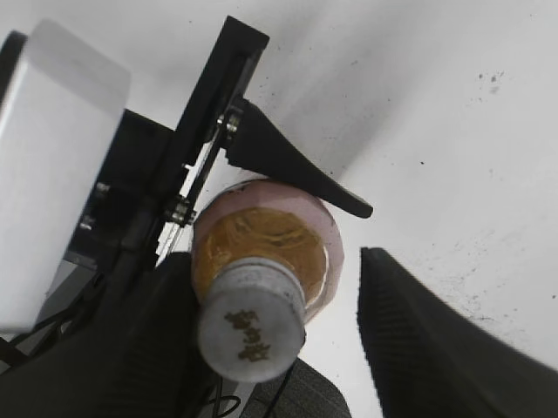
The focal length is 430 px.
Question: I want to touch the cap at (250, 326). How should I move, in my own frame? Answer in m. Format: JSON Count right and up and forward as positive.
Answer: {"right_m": -0.007, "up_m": -0.006, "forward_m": -0.011}

